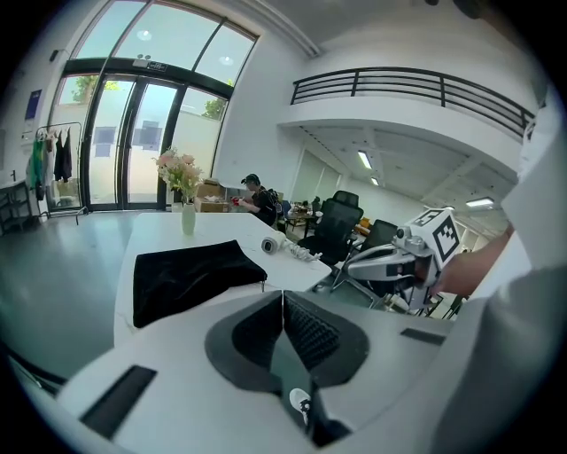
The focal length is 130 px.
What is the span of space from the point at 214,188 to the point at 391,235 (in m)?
2.778

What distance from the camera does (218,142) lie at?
92.95 inches

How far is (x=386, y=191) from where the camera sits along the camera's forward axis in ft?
13.104

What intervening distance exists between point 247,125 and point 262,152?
0.712 m

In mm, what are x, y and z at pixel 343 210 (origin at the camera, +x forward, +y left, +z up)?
(1635, -780, 184)

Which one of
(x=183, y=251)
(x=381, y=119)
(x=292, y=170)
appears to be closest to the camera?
(x=183, y=251)

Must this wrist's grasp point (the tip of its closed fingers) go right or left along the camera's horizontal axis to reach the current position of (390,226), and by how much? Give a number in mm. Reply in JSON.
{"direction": "right", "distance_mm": 1264}

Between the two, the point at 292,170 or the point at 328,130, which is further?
the point at 292,170

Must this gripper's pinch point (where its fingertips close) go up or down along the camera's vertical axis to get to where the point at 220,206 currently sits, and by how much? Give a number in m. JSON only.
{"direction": "up", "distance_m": 0.360}

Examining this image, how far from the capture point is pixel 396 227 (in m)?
1.289

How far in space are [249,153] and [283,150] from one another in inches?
39.46

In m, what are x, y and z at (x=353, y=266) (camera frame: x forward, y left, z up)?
(0.184, -0.106, -0.063)

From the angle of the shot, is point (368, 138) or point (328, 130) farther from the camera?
point (328, 130)

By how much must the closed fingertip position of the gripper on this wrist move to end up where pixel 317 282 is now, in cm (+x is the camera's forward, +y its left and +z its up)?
(34.8, -11.9, -15.7)

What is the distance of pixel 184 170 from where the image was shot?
0.378m

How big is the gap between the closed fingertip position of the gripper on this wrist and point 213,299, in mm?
272

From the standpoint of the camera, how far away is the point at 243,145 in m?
2.573

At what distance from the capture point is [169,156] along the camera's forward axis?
316 millimetres

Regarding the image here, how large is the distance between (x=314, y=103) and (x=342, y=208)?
2.279 m

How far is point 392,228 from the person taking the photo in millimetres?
1315

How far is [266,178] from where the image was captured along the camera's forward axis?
330.3 cm

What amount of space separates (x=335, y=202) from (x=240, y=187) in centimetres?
174.7

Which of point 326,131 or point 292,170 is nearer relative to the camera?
point 326,131

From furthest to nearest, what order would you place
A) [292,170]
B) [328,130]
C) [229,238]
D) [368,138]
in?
[292,170], [328,130], [368,138], [229,238]

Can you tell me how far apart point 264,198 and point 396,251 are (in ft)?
6.310

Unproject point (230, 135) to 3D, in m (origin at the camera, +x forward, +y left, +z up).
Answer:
(2.317, 1.049, 1.816)

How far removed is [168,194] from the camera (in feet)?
7.085
